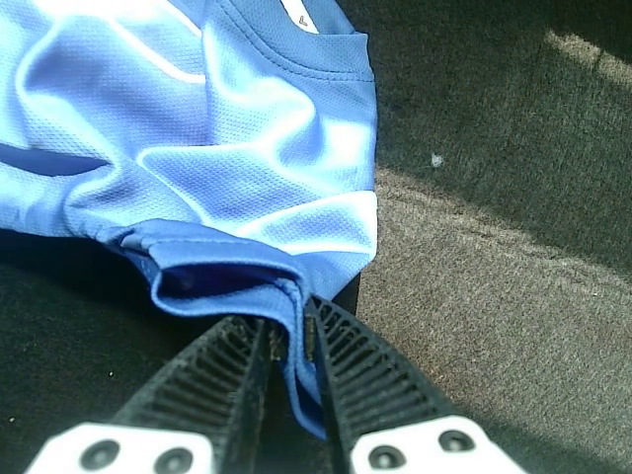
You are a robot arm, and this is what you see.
(1) Not the pixel distance, the real one: how far is pixel x=473, y=137 from pixel x=26, y=114, in centimetres? Just the number.
Solution: 20.7
(2) Which object lies further away from the lens, pixel x=26, y=114 or pixel x=83, y=412?
Solution: pixel x=83, y=412
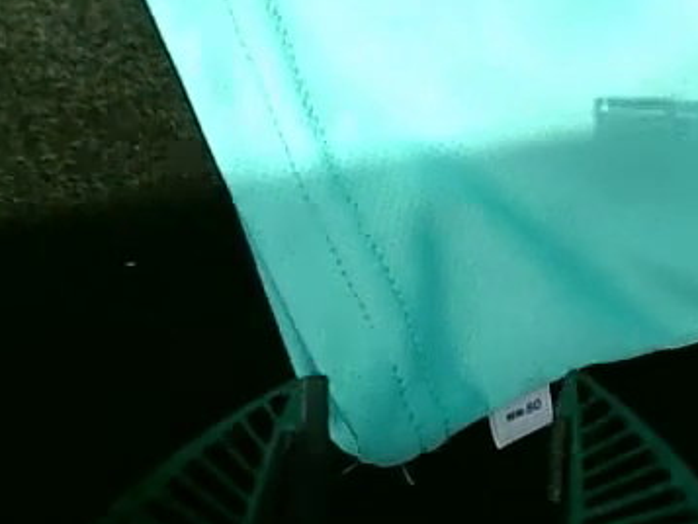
(3) Not the pixel distance, the real one: how far is pixel x=51, y=55 from pixel x=601, y=180, in centimetres? Just the number.
Solution: 10.1
(4) Which object lies further away from the lens, pixel x=601, y=180 or pixel x=192, y=305?
Solution: pixel x=192, y=305
